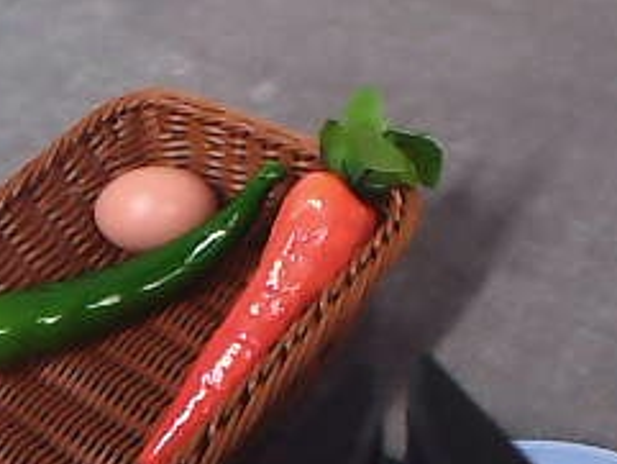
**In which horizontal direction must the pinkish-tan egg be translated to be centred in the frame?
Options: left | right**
right

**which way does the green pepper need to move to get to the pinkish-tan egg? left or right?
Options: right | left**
right

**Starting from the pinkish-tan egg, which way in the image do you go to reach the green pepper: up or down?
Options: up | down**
down

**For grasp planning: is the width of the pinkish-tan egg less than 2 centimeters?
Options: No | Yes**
No

